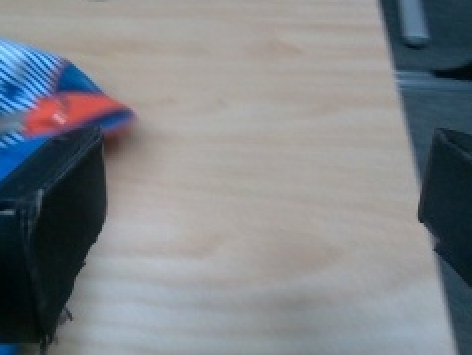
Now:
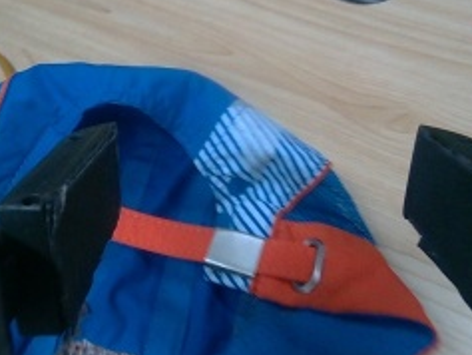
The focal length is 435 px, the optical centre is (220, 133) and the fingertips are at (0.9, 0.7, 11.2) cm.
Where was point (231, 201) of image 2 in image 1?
[8, 101]
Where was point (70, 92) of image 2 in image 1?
out of view
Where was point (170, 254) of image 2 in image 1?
out of view
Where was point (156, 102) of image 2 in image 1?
out of view
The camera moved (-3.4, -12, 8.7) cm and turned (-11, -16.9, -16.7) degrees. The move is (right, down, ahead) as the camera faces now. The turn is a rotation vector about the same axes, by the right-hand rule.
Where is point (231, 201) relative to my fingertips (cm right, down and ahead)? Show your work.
In image 1: (8, 101)
Lens distortion: small
Without the rotation = (8, 101) rotated by (11, 16.9, 16.7) degrees = (172, -18)
Shift in y = -18 - 201 = -219 px
Pixels from centre = -18 - 133 = -151 px
Depth = (focal length * move down - pixels from centre * move ahead) / shift = (435 * (-12) - (-151) * 8.7) / (-219) = (-5220 - (-1313.7)) / (-219) = -3906.3 / (-219) = 17.8 cm
Right of the camera = (x - centre x) * depth / focal length = (231 - 220) * 17.8 / 435 = 0.5 cm
Down from the camera = (y - centre y) * depth / focal length = (201 - 133) * 17.8 / 435 = 2.8 cm
Offset = (right, down, depth) - fingertips = (0.5, 2.8, 17.8) - (0.9, 0.7, 11.2) = (-0.4, 2.1, 6.6) cm
Between the fingers? no
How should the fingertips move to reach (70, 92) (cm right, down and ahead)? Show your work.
In image 1: out of view, so can't triangulate
Depth by eye ≈ 17.6 cm
Right of the camera = (x - centre x) * depth / focal length = (70 - 220) * 17.6 / 435 = -6.1 cm
Down from the camera = (y - centre y) * depth / focal length = (92 - 133) * 17.6 / 435 = -1.7 cm
Offset = (right, down, depth) - fingertips = (-6.1, -1.7, 17.6) - (0.9, 0.7, 11.2) = (-7.0, -2.4, 6.4) cm
Between the fingers? no
